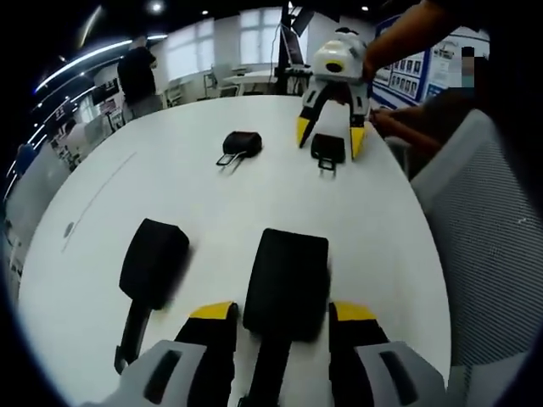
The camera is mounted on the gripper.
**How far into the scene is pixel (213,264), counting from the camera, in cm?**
14.2 cm

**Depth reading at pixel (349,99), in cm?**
23.1 cm

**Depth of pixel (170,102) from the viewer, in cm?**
246.3 cm

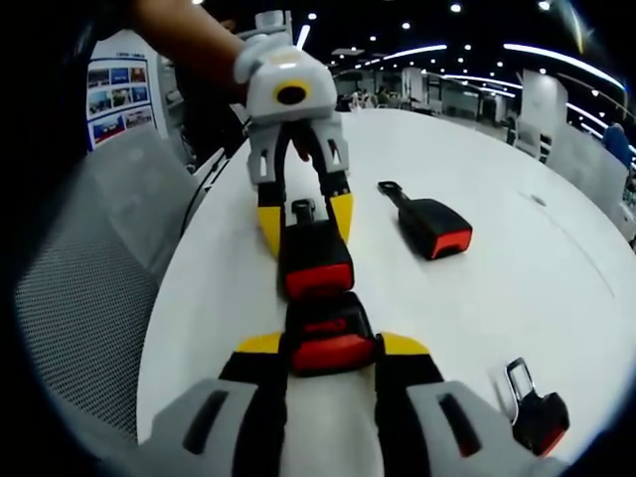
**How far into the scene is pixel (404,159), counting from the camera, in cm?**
37.4 cm

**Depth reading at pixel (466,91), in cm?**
337.8 cm

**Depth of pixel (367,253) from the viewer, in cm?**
18.4 cm

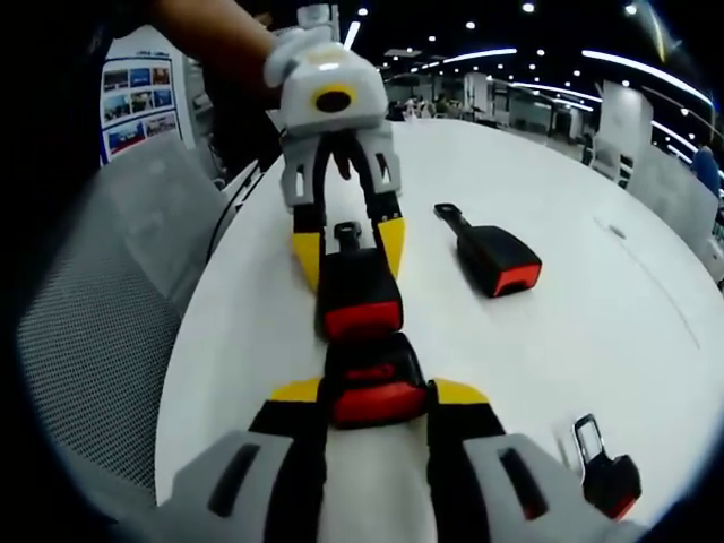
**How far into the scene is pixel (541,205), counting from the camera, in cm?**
28.9 cm

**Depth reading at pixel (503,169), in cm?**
42.2 cm

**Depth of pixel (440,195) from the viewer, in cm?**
31.2 cm

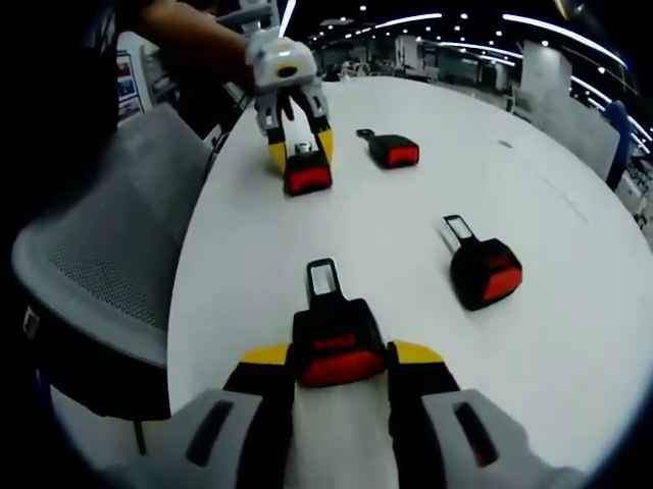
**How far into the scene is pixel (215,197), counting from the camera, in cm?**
26.5 cm

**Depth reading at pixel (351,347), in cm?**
10.4 cm

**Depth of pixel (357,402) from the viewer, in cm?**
10.2 cm

